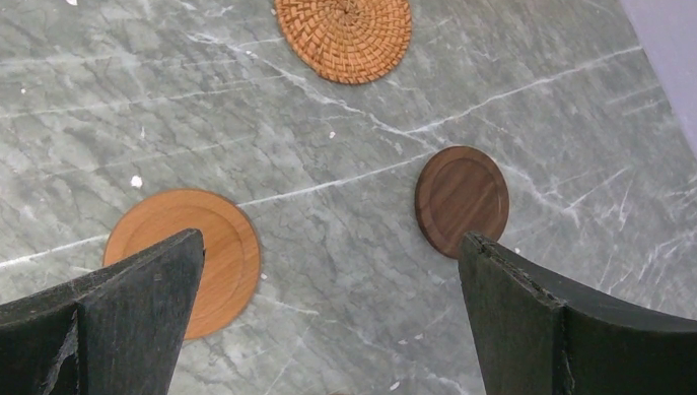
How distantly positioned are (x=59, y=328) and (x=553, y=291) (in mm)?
93

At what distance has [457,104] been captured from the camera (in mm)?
358

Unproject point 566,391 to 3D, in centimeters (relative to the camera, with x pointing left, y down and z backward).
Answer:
(-3.8, 3.4, -7.7)

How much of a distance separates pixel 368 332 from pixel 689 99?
42.7 cm

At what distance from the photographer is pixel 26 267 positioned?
0.237 m

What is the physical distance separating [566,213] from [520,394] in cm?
34.6

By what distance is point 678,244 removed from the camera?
46.9cm

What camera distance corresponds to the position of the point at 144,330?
0.109 metres

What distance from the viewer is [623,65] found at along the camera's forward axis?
44.5cm

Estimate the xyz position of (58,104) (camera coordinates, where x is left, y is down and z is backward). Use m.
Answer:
(0.165, -0.053, -0.246)

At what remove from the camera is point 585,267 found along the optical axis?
41.0cm

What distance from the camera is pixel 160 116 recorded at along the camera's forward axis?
26.7 centimetres

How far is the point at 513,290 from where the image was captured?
10.0cm

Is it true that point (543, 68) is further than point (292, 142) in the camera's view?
Yes

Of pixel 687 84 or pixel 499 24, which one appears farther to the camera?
pixel 687 84

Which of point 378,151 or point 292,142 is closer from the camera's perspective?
point 292,142

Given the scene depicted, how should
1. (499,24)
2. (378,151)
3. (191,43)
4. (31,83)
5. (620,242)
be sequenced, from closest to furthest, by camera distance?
(31,83) → (191,43) → (378,151) → (499,24) → (620,242)

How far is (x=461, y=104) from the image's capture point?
0.360 metres

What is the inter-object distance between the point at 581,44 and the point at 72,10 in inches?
16.73

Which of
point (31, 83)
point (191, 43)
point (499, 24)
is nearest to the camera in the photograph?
point (31, 83)

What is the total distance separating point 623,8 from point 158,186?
0.480 m

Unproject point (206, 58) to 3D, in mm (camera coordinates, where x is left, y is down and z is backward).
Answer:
(91, -89, -279)

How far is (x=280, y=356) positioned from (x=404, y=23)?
257 mm
